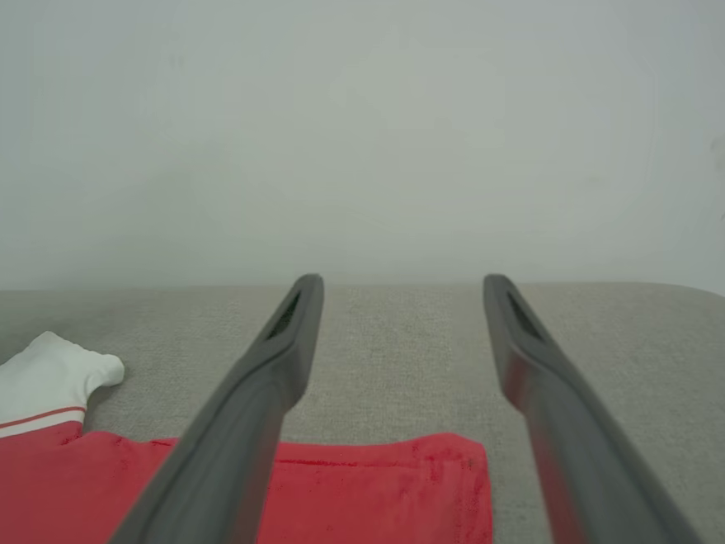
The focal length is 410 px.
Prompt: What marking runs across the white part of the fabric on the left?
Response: A thin red stripe

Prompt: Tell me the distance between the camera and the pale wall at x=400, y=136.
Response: 53.3 centimeters

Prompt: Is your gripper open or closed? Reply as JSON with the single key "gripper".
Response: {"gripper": "open"}

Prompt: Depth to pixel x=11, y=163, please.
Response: 66.4 centimeters

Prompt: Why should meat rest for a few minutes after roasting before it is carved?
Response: Resting lets the juices settle back through the meat, so less is lost when it is cut.

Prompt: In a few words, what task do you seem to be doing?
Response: Handling or folding fabric

